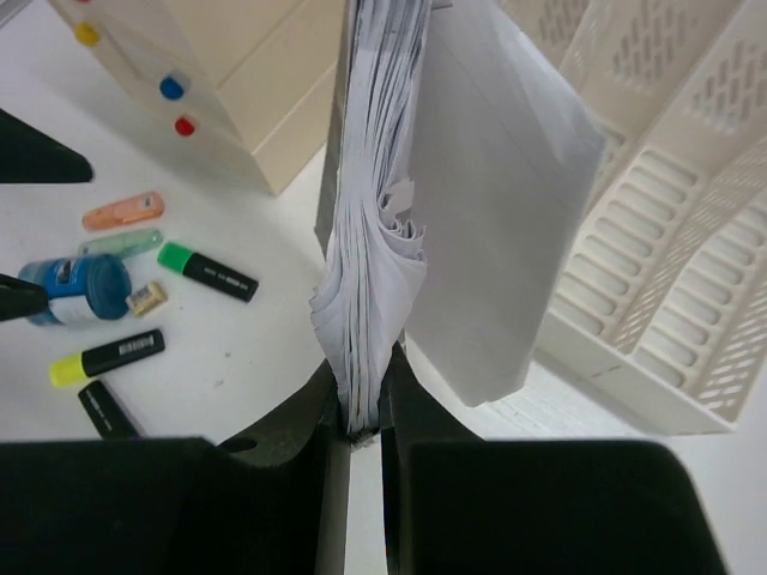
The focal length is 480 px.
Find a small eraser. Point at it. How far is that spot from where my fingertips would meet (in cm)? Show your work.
Where the fingertips would meet: pixel (369, 352), depth ≈ 14.9 cm
Small eraser: pixel (150, 296), depth ≈ 46.0 cm
Forward = object depth - fingertip depth = 46.0 - 14.9 = 31.1 cm
Right of the fingertips ≈ -22.5 cm
Down from the fingertips ≈ -1.4 cm
Straight-line distance = sqrt(forward^2 + right^2 + down^2) = sqrt(31.1^2 + (-22.5)^2 + (-1.4)^2) = 38.4 cm
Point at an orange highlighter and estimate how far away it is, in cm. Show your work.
Pixel: (145, 206)
Edge pixels: (83, 222), (163, 202)
Apparent size = sqrt((163 - 83)^2 + (222 - 202)^2) = 82 px
True size ≈ 8.7 cm
Depth = focal length * true size / apparent size = 480 * 8.7 / 82 = 50.9 cm
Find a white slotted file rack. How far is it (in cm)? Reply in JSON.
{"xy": [656, 316], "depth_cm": 42.1}
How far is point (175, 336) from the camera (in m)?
0.458
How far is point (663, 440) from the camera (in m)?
0.400
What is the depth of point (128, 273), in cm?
48.2
